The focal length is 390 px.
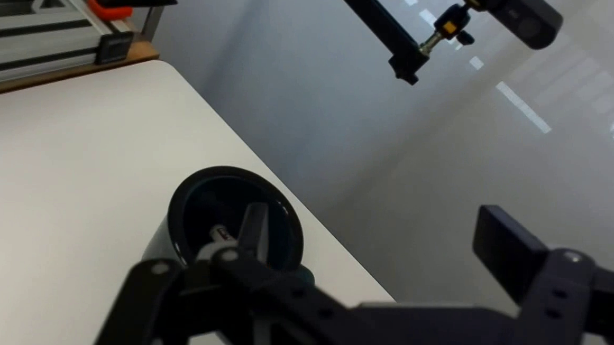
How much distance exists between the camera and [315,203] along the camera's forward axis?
1.26 metres

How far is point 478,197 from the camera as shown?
1.00 metres

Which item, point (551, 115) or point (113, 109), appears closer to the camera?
point (113, 109)

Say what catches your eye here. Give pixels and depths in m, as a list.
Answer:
- marker [220,233]: 0.312 m

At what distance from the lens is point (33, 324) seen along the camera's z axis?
24.9 centimetres

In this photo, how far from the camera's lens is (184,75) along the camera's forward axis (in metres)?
1.30

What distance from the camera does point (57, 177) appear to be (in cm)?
31.3

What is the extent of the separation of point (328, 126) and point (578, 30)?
601 millimetres

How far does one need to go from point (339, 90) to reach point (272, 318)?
1.01 metres

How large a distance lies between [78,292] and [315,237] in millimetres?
241

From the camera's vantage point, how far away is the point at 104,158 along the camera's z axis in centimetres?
34.6

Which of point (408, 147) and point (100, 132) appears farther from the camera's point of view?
point (408, 147)

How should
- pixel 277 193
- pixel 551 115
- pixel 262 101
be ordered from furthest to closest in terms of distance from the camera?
pixel 262 101 > pixel 551 115 > pixel 277 193

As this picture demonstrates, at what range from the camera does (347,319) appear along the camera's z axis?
0.08m

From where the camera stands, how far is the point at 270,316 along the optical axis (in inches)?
3.54

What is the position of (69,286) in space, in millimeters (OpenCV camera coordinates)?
(-170, 82, 273)

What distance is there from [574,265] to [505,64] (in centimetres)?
87.1

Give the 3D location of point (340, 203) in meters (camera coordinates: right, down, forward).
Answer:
(0.105, 0.097, 1.210)
